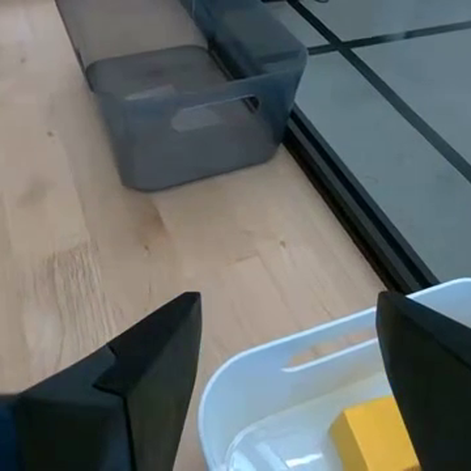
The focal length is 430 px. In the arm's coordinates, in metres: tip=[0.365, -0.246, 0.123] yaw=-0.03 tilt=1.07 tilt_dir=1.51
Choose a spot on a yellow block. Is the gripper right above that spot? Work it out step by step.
Yellow block: pixel (377, 438)
Going straight down, the gripper lands at: (258, 443)
Gap right in the image ≈ 0.048 m
Gap up in the image ≈ -0.007 m
Image right, in the arm's axes = (cos(yaw), sin(yaw)) = (cos(-0.03), sin(-0.03)) = (1.000, -0.030)
Image up, in the arm's axes = (-sin(yaw), cos(yaw)) = (0.030, 1.000)
Move = gap right * image right + gap up * image up = 0.048 * (1.000, -0.030) + (-0.007) * (0.030, 1.000) = (0.048, -0.008) m
Goal = tip + move = (0.365, -0.246) + (0.048, -0.008) = (0.413, -0.254) m
Length of the move = sqrt(0.048^2 + (-0.008)^2) = 0.049 m
Lined up (within 0.02 m)? 0.049 >= 0.02, so no
